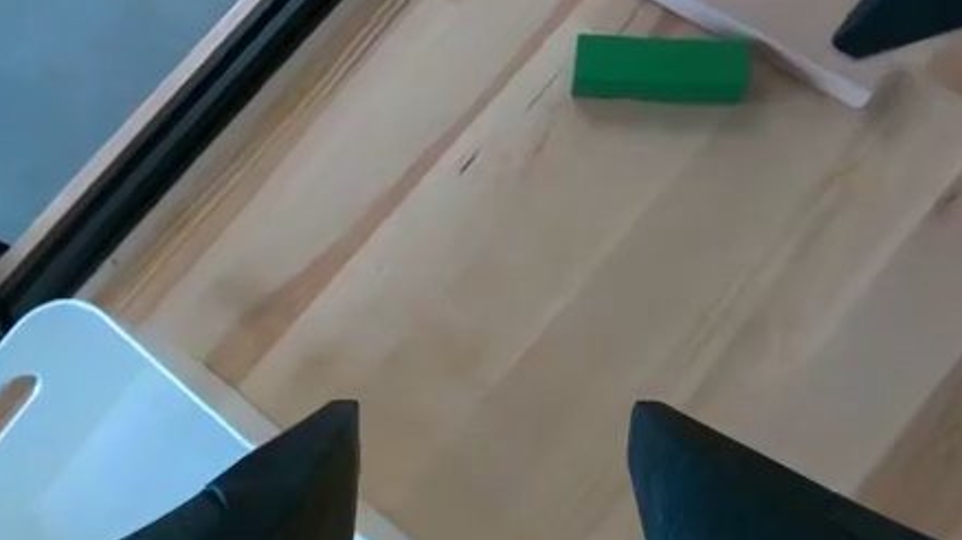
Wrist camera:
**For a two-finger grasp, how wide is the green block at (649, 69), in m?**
approximately 0.027 m

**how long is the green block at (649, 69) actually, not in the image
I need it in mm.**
approximately 74 mm

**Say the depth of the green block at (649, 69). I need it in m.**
approximately 0.313 m

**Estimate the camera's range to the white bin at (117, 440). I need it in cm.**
approximately 32.3 cm

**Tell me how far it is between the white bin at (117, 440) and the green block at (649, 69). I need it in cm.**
approximately 29.1 cm

